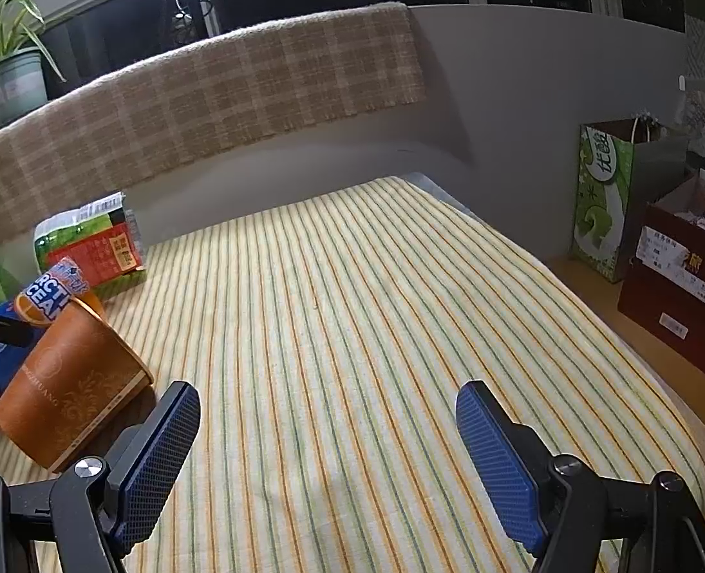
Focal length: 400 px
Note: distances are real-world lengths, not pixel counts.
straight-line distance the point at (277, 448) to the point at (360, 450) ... 1.5 inches
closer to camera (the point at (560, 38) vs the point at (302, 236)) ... the point at (302, 236)
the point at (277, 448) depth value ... 6.7 inches
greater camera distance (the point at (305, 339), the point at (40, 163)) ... the point at (40, 163)
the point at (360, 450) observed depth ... 6.5 inches
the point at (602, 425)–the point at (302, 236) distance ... 10.6 inches
